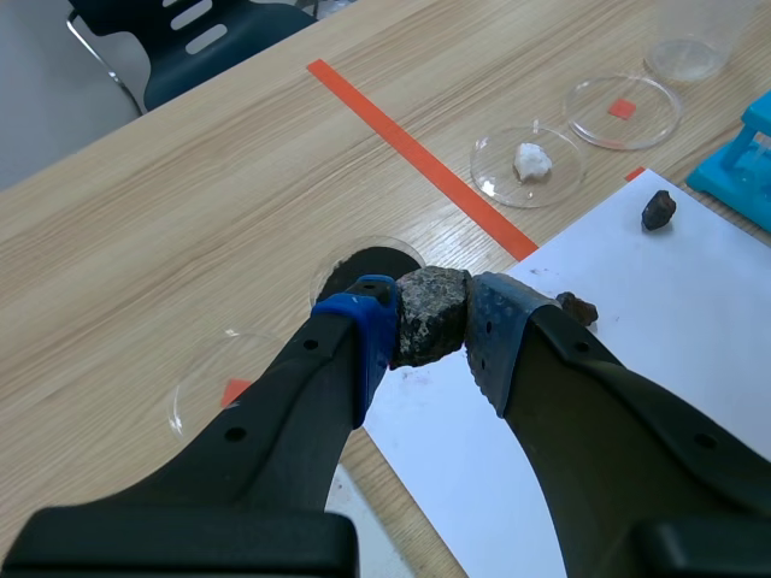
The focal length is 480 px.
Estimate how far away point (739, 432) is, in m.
0.27
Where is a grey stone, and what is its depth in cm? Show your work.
Location: (433, 314)
Endpoints: (428, 362), (434, 266)
Span in pixels = sqrt((434 - 428)^2 + (362 - 266)^2) = 96 px
Real span ≈ 3.0 cm
Distance from the camera = focal length * real span / span in pixels = 480 * 3.0 / 96 = 15.0 cm
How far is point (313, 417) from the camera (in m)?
0.09
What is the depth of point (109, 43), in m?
0.93
